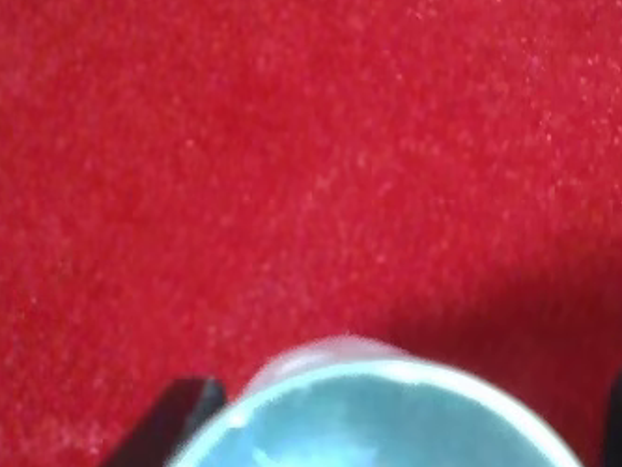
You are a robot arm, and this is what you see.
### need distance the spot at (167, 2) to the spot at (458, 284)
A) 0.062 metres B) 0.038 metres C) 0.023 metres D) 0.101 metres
A

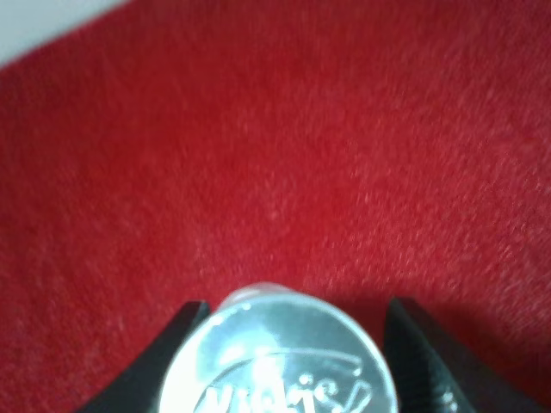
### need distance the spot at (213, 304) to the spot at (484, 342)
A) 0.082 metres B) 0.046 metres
A

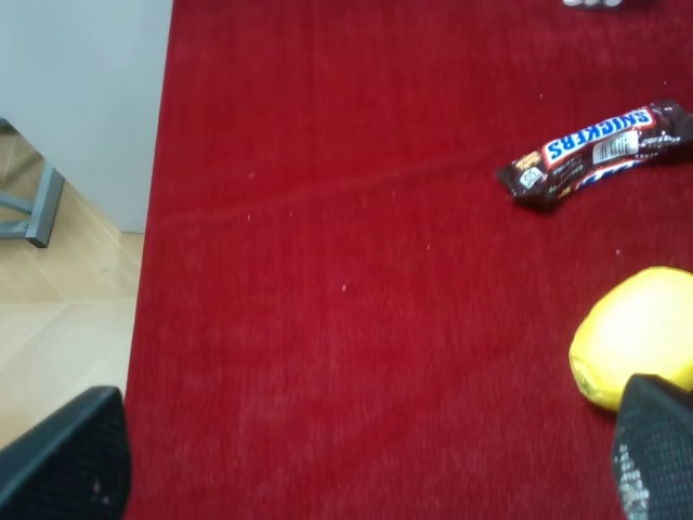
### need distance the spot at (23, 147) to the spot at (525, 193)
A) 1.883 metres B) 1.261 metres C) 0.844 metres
B

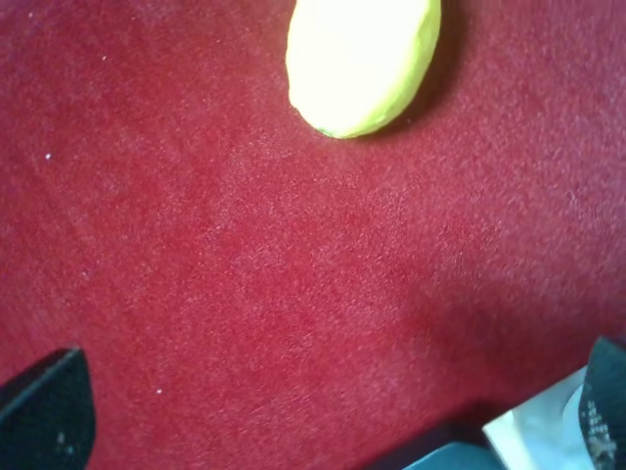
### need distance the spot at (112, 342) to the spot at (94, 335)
0.010 metres.

